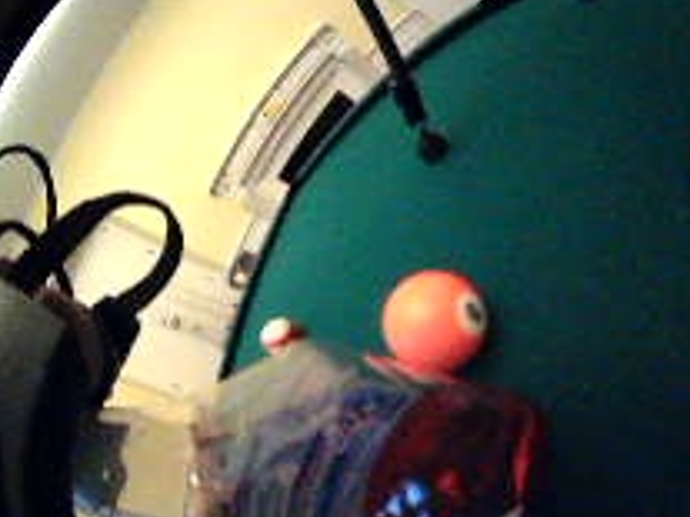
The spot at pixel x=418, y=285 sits 13.2 centimeters from the camera.
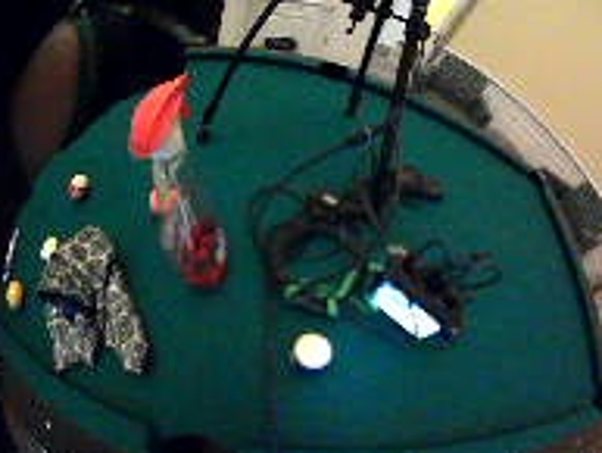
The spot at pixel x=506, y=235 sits 50.9 centimeters from the camera.
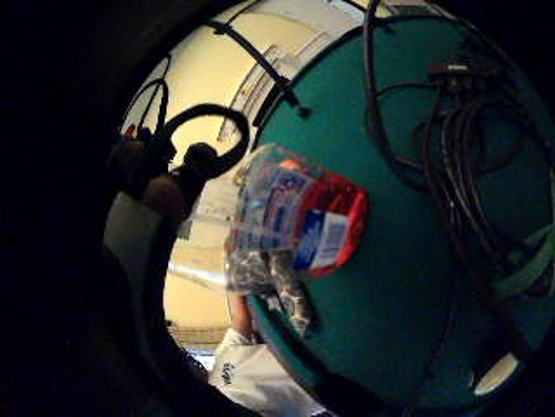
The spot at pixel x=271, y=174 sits 8.5 centimeters from the camera.
